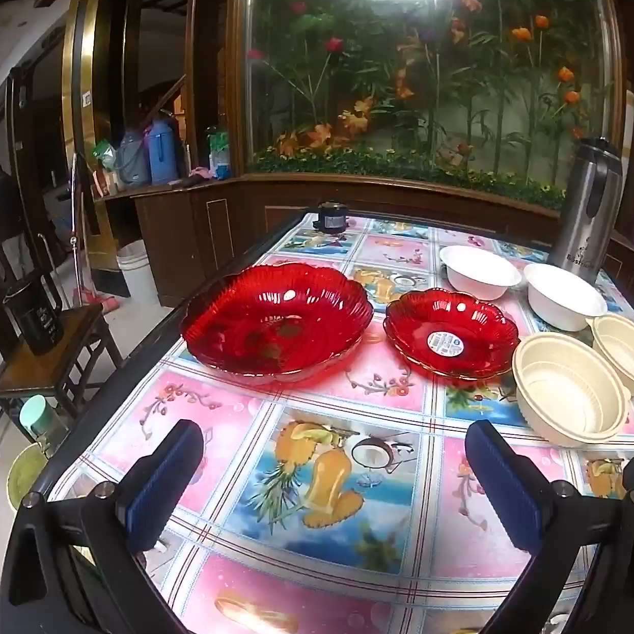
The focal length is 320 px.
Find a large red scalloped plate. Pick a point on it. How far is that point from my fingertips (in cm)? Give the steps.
Where the fingertips would meet: pixel (333, 412), depth ≈ 13.1 cm
Large red scalloped plate: pixel (268, 324), depth ≈ 37.4 cm
Ahead = object depth − fingertip depth = 37.4 − 13.1 = 24.3 cm
Right of the fingertips ≈ -7.9 cm
Down from the fingertips ≈ -4.2 cm
Total distance = √(ahead² + right² + down²) = √(24.3² + (-7.9)² + (-4.2)²) = 25.9 cm
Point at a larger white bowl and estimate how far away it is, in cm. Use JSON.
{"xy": [571, 395], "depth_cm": 27.9}
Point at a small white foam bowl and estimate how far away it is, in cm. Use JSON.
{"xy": [466, 276], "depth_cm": 39.3}
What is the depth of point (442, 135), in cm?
111.5
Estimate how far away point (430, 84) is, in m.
0.969
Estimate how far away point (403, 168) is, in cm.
124.5
